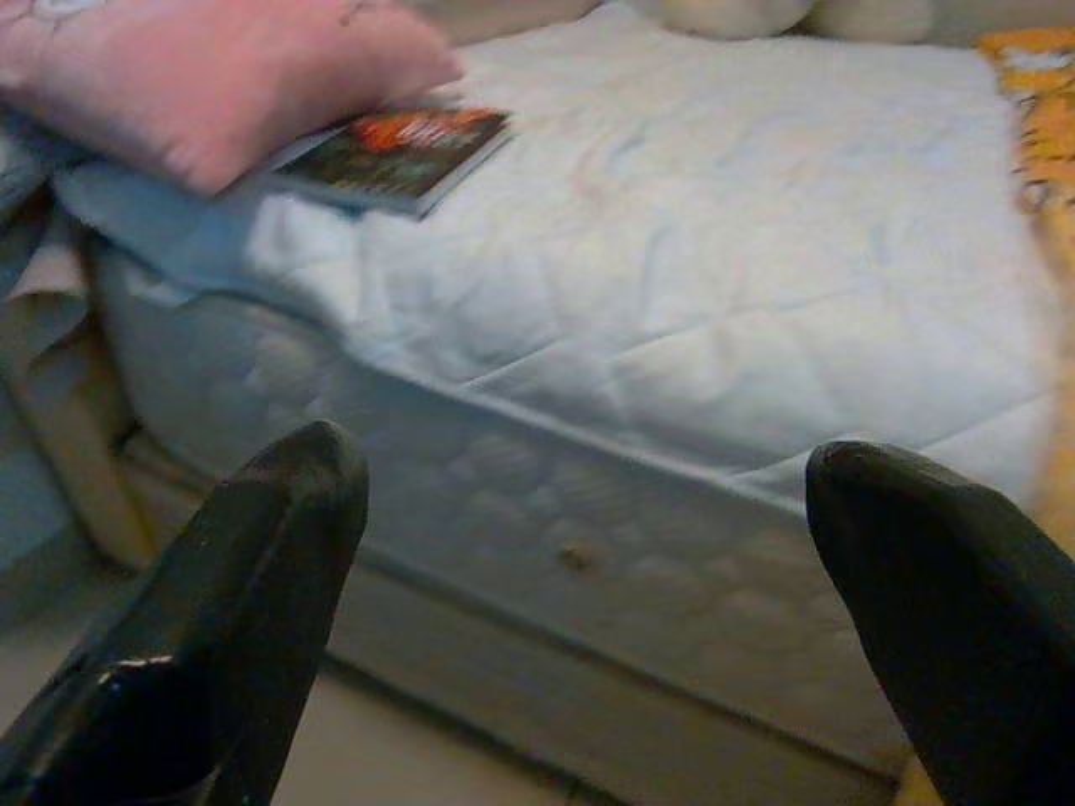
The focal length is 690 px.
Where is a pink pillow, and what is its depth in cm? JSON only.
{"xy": [185, 88], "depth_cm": 50.8}
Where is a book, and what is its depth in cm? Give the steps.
Pixel: (397, 160)
Endpoints: (276, 162), (482, 162)
Apparent size = 482 - 276 = 206 px
True size ≈ 17.3 cm
Depth = focal length · true size / apparent size = 690 · 17.3 / 206 = 57.9 cm
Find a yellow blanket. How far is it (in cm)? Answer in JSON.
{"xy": [1032, 59], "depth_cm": 103.5}
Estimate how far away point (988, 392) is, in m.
0.384
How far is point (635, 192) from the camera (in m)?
0.562
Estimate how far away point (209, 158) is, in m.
0.499
